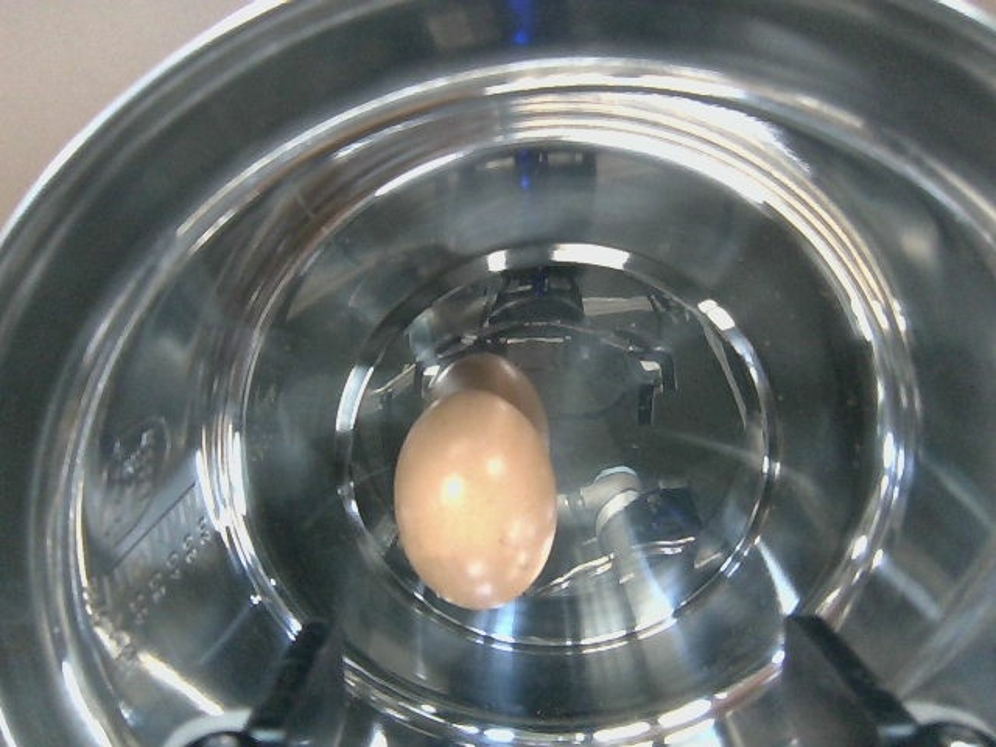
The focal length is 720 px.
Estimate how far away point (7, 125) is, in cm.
23.1
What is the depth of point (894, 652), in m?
0.200
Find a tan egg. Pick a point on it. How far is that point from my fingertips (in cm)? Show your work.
Where the fingertips would meet: pixel (557, 634), depth ≈ 16.0 cm
Tan egg: pixel (475, 489), depth ≈ 18.0 cm
Ahead = object depth − fingertip depth = 18.0 − 16.0 = 2.0 cm
Right of the fingertips ≈ -1.9 cm
Down from the fingertips ≈ -2.9 cm
Straight-line distance = √(ahead² + right² + down²) = √(2.0² + (-1.9)² + (-2.9)²) = 4.0 cm
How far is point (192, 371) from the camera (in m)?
0.179
